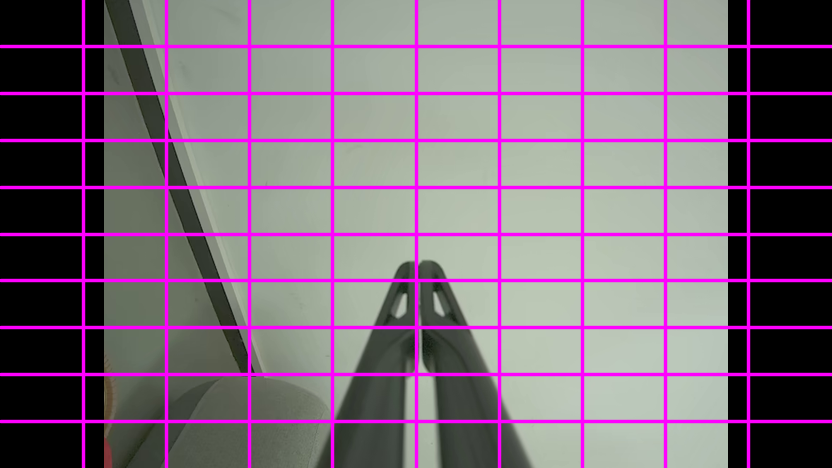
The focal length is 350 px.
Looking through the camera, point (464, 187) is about 654mm away.
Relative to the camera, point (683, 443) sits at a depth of 1047mm.
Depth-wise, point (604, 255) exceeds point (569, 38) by 183mm.
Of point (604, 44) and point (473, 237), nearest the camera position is point (604, 44).
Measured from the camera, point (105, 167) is 524mm away.
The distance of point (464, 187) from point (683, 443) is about 1145mm.
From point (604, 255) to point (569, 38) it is 420mm.
